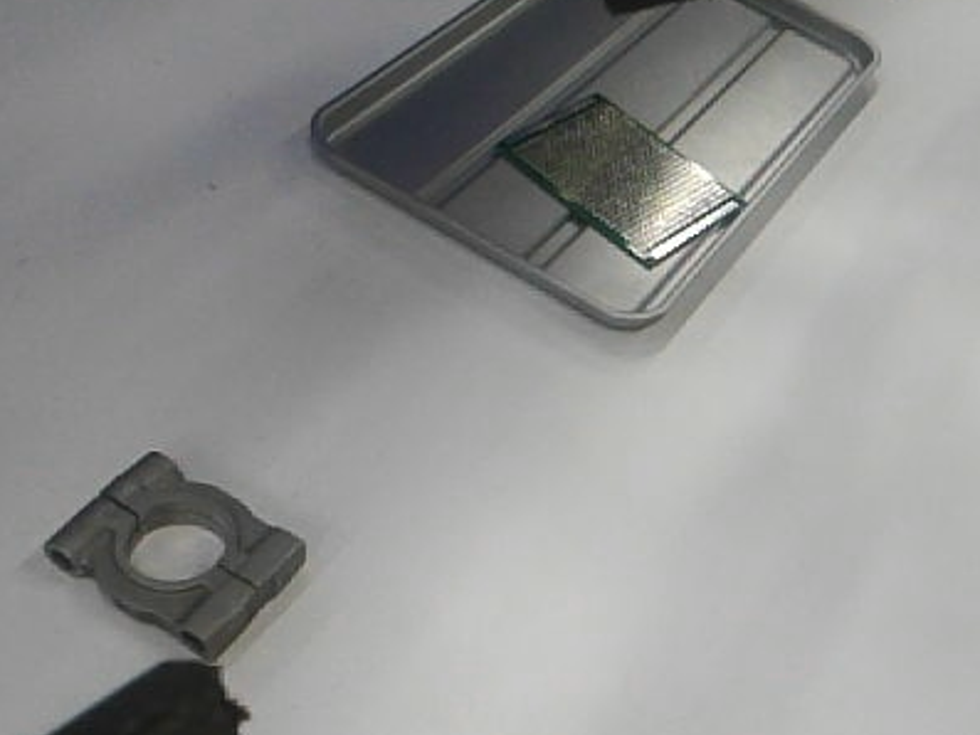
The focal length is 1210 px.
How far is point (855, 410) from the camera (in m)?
0.42
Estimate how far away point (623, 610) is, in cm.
35.0
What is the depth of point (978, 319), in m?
0.47
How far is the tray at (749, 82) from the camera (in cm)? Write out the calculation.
Actual size ≈ 15.0 cm
Opposite edges: (453, 19), (776, 206)
Size in pixels = √((776 − 453)² + (206 − 19)²) = 373 px
Depth = focal length × actual size ÷ size in pixels = 1210 × 15.0 ÷ 373 = 48.7 cm
